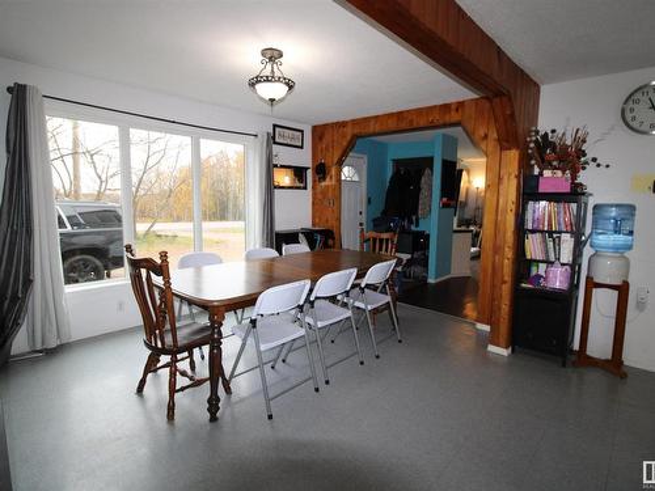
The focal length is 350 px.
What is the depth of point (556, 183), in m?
2.885
